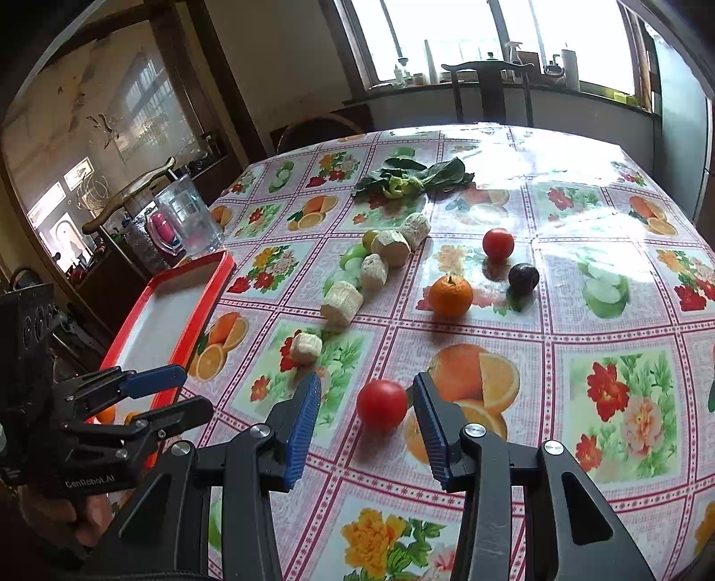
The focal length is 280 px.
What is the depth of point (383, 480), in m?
0.144
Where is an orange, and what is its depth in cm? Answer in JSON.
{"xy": [450, 295], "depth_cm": 19.6}
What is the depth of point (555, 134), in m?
0.334
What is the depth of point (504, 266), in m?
0.233
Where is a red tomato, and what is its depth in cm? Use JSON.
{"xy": [380, 400], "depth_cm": 15.5}
